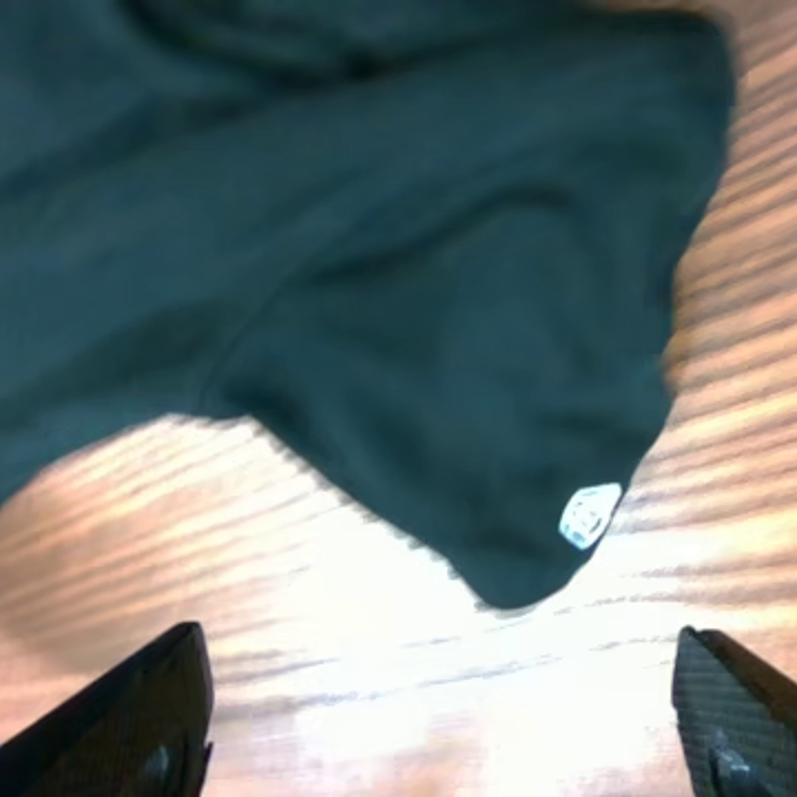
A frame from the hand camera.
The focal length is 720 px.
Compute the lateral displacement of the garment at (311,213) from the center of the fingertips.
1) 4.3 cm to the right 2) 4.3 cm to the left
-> 2
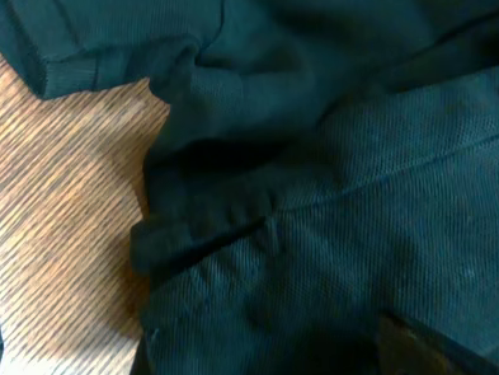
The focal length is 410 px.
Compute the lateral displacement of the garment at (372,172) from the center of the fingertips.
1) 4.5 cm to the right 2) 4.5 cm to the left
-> 1
